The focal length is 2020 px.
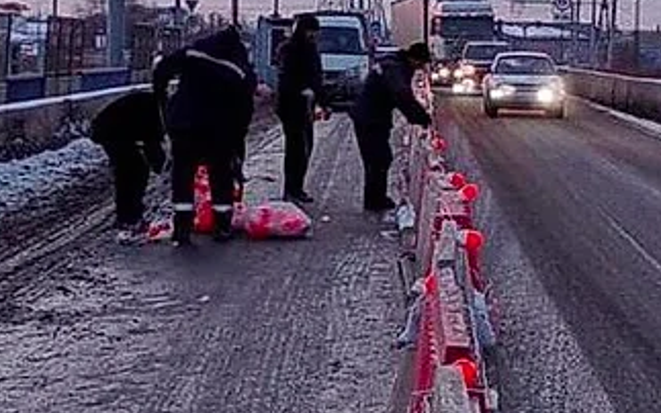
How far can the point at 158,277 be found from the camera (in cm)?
1573

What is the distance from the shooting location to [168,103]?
1757 centimetres

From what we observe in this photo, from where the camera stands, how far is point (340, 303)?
14029 mm

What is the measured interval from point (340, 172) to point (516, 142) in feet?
31.6

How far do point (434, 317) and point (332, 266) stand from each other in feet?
23.9

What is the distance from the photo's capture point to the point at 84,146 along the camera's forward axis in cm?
3103

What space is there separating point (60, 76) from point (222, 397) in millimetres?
31190

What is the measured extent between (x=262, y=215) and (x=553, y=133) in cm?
2207

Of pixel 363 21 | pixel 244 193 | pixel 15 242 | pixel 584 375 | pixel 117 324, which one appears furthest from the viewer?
pixel 363 21

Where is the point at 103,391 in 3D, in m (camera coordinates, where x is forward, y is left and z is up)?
(10.73, 1.20, -0.98)

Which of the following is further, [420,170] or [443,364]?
[420,170]

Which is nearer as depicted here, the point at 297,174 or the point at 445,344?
the point at 445,344

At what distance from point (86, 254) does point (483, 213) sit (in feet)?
16.8

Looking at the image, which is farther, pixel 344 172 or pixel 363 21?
pixel 363 21

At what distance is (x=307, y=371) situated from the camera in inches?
444

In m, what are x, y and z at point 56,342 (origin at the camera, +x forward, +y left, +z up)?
(12.46, 1.67, -0.83)

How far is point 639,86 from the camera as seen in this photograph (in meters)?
55.0

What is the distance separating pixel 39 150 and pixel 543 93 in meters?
21.5

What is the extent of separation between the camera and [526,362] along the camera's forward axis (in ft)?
37.3

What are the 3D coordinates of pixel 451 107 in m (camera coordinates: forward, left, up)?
(55.08, -3.29, 2.71)

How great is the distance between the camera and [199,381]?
1100 centimetres

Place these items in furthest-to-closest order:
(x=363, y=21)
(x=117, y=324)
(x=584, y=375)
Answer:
(x=363, y=21) > (x=117, y=324) > (x=584, y=375)

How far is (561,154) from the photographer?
32.4 meters
